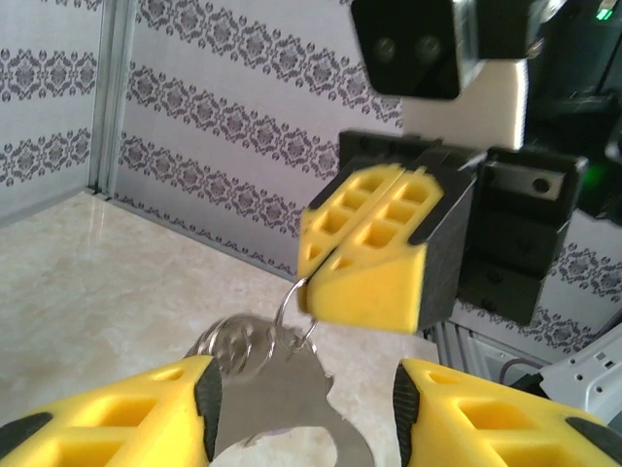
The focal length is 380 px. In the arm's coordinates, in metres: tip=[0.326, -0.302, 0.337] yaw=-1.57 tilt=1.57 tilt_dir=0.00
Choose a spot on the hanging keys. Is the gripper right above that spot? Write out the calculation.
Hanging keys: at (277, 394)
Where the gripper would land: below the image
Offset right in the image ≈ -0.001 m
Offset up in the image ≈ 0.015 m
Image right, in the arm's axes = (cos(yaw), sin(yaw)) = (cos(-1.57), sin(-1.57)) = (0.001, -1.000)
Image up, in the arm's axes = (-sin(yaw), cos(yaw)) = (1.000, 0.001)
Move = offset right × image right + offset up × image up = -0.001 × (0.001, -1.000) + 0.015 × (1.000, 0.001) = (0.015, 0.001) m
Target = tip + move = (0.326, -0.302) + (0.015, 0.001) = (0.341, -0.301) m
Distance to move = √(0.015² + 0.001²) = 0.015 m
Lined up (within 0.02 m)? 0.015 < 0.02, so yes
